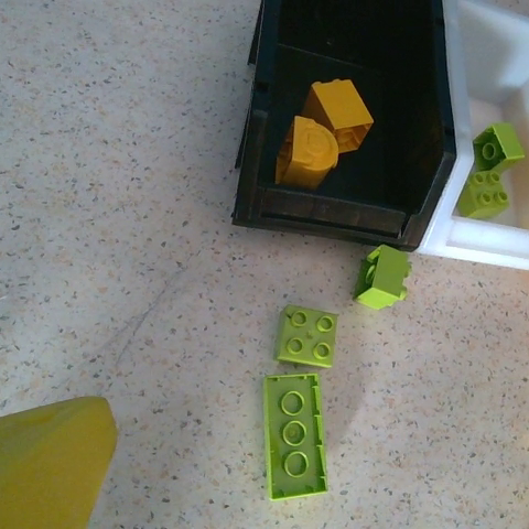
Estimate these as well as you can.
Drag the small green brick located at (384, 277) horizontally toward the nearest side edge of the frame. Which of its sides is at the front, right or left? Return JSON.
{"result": "right"}
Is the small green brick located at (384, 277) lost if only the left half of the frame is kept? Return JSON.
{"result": "yes"}
